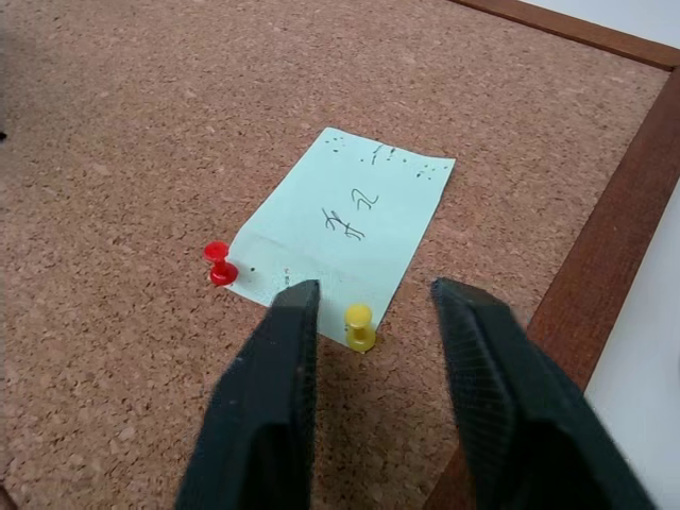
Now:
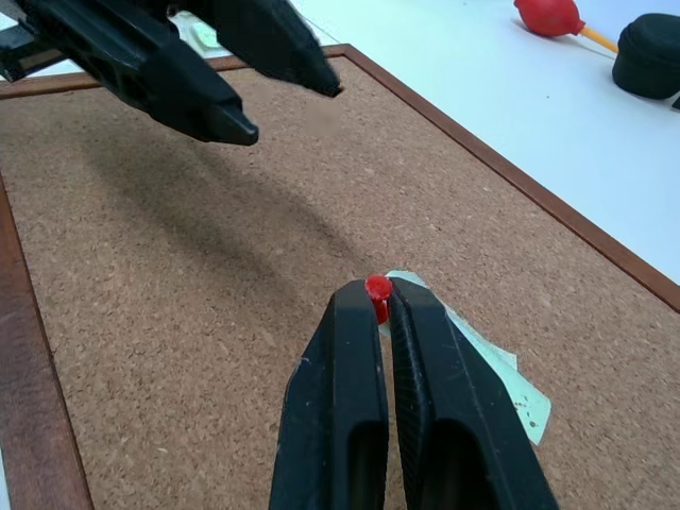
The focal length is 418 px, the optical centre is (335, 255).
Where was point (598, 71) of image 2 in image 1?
out of view
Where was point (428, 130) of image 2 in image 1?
out of view
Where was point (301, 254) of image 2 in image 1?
[129, 90]
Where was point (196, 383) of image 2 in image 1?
[22, 229]
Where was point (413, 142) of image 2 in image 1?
out of view
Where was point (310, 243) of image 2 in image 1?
[139, 78]
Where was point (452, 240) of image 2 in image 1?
[299, 35]
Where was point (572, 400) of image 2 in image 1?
[444, 131]
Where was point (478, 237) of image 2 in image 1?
[329, 25]
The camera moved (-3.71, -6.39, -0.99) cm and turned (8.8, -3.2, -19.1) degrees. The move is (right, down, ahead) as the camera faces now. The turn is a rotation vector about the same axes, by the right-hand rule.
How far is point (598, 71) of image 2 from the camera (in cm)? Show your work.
In image 1: out of view, so can't triangulate
Estimated depth ≈ 46.2 cm
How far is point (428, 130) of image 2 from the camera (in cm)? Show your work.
In image 1: out of view, so can't triangulate
Estimated depth ≈ 29.4 cm
